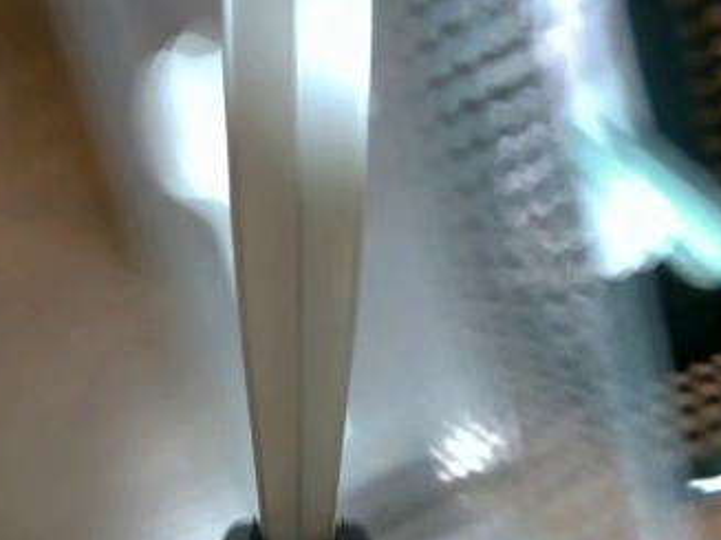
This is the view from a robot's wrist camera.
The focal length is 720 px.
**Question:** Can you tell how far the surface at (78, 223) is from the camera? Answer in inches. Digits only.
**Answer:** 10.1

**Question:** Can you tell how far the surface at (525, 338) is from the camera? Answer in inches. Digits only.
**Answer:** 12.5

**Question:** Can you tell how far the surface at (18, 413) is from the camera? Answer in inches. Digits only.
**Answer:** 10.0

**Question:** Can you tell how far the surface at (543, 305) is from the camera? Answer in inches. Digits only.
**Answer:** 12.5

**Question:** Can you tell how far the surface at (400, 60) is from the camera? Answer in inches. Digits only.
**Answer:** 11.4

